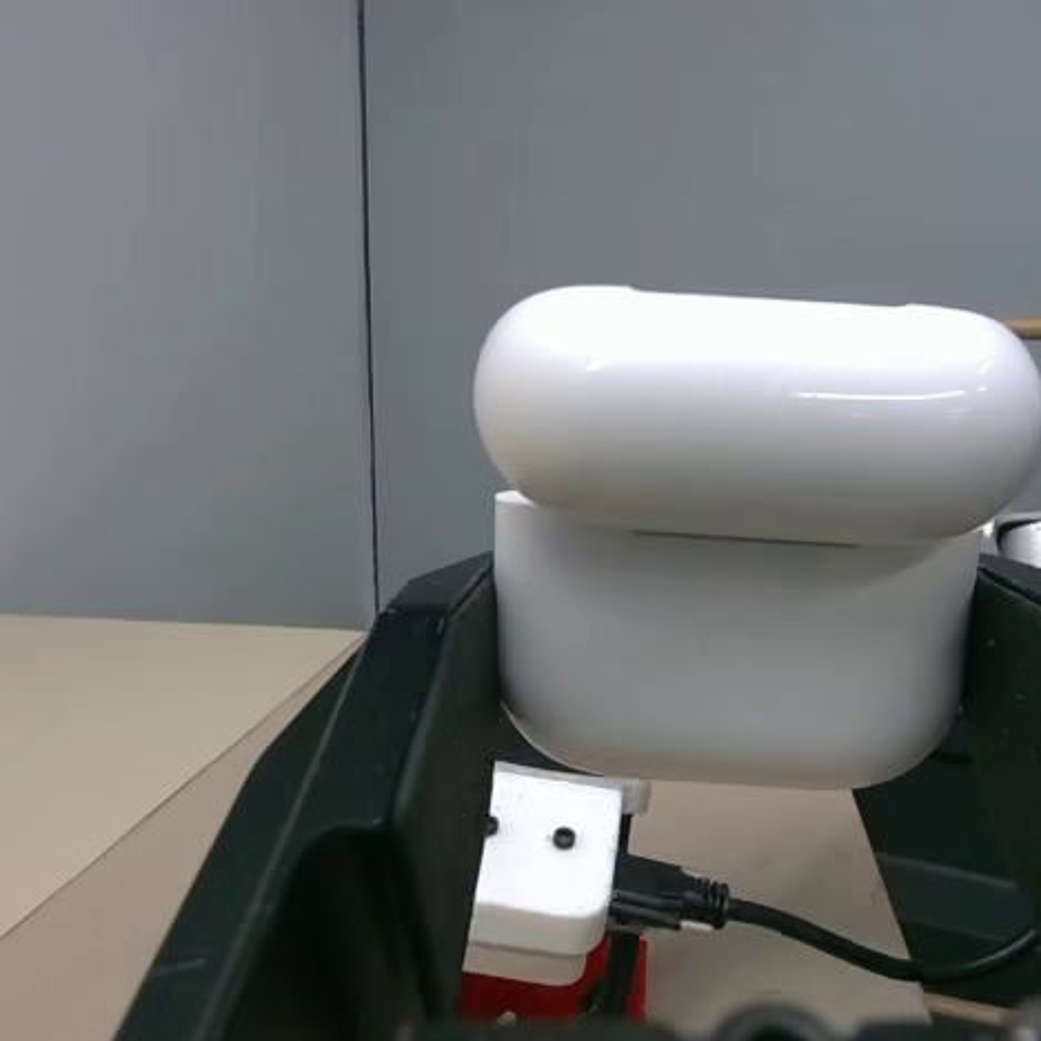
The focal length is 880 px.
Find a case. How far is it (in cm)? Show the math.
Position in the image: (738, 602)
Endpoints: (496, 525), (977, 554)
Apparent span = √((977 − 496)² + (554 − 525)²) = 482 px
True span ≈ 4.8 cm
Distance from the camera = focal length × true span ÷ apparent span = 880 × 4.8 ÷ 482 = 8.8 cm
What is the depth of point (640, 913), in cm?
22.7
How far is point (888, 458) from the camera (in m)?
0.07
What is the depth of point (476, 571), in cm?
9.1
